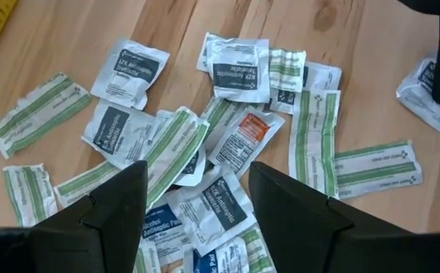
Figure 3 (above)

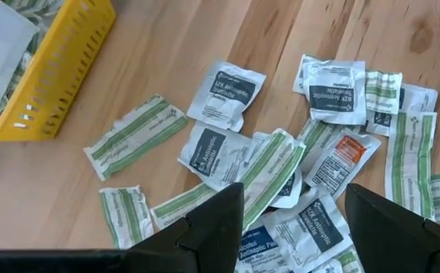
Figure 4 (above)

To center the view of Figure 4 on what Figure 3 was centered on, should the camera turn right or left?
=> right
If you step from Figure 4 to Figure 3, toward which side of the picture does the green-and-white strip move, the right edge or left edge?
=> left edge
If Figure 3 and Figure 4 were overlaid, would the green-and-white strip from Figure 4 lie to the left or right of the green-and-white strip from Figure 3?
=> right
